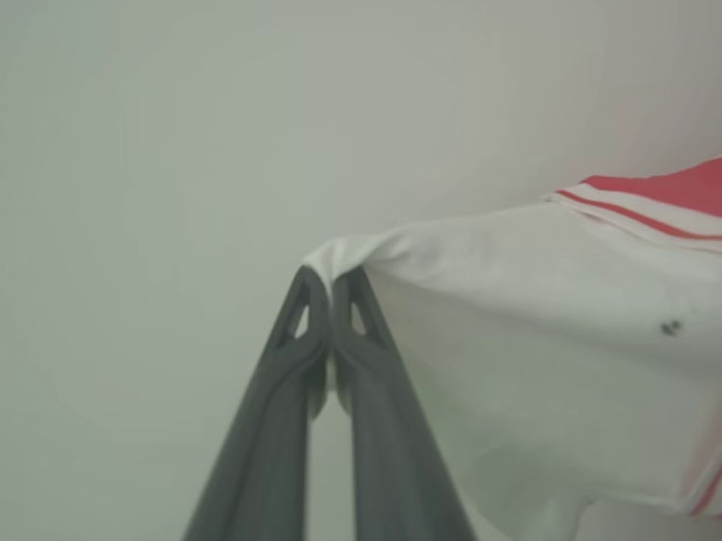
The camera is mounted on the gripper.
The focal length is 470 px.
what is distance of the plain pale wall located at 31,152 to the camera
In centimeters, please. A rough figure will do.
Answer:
28 cm
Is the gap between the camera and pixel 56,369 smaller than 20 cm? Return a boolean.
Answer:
False
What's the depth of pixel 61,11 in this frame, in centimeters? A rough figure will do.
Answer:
26 cm
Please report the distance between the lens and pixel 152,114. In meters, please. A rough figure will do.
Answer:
0.26 m
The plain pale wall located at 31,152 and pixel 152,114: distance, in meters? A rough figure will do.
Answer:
0.09 m
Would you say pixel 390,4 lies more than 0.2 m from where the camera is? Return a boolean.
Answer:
True
